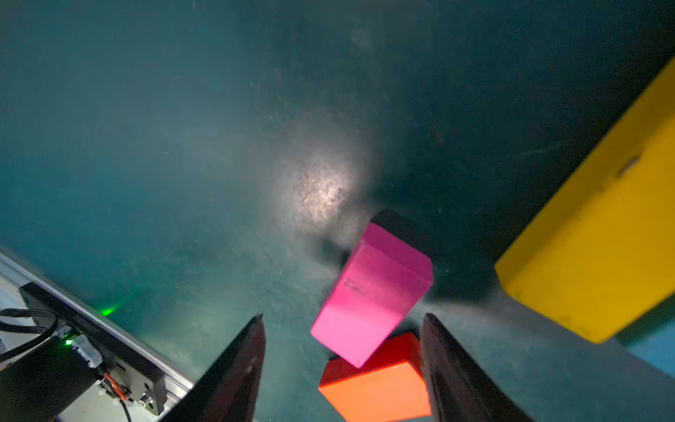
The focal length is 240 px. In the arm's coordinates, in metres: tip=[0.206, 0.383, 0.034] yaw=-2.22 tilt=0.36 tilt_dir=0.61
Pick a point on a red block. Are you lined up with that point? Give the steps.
Red block: pixel (375, 380)
Where the gripper would land: (345, 321)
Offset right in the image ~ 0.016 m
Offset up in the image ~ -0.031 m
Image right, in the arm's axes = (cos(yaw), sin(yaw)) = (cos(-2.22), sin(-2.22)) = (-0.605, -0.797)
Image up, in the arm's axes = (-sin(yaw), cos(yaw)) = (0.797, -0.605)
Move = offset right * image right + offset up * image up = 0.016 * (-0.605, -0.797) + (-0.031) * (0.797, -0.605) = (-0.034, 0.006) m
Goal = tip + move = (0.206, 0.383) + (-0.034, 0.006) = (0.172, 0.389) m
Length of the move = sqrt((-0.034)**2 + 0.006**2) = 0.035 m
Lined up (within 0.02 m)? 0.035 >= 0.02, so no
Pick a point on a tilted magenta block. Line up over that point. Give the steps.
Tilted magenta block: pixel (372, 292)
Where the gripper would land: (345, 321)
Offset right in the image ~ 0.012 m
Offset up in the image ~ 0.018 m
Image right, in the arm's axes = (cos(yaw), sin(yaw)) = (cos(-2.22), sin(-2.22)) = (-0.605, -0.797)
Image up, in the arm's axes = (-sin(yaw), cos(yaw)) = (0.797, -0.605)
Move = offset right * image right + offset up * image up = 0.012 * (-0.605, -0.797) + 0.018 * (0.797, -0.605) = (0.007, -0.020) m
Goal = tip + move = (0.206, 0.383) + (0.007, -0.020) = (0.213, 0.363) m
Length of the move = sqrt(0.007**2 + (-0.020)**2) = 0.021 m
Lined up before moving (within 0.02 m)? 0.021 >= 0.02, so no
